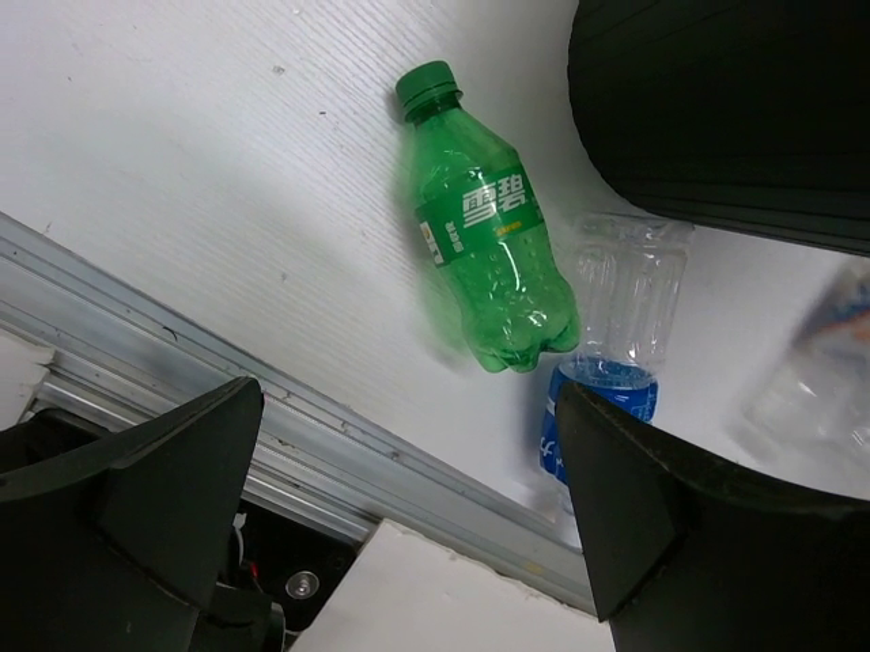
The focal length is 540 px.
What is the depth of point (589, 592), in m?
0.410
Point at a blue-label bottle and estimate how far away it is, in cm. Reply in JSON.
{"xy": [628, 390], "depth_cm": 29.9}
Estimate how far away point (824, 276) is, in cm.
38.9
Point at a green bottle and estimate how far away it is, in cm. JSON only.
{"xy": [490, 258], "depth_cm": 25.7}
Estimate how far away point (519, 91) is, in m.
0.297
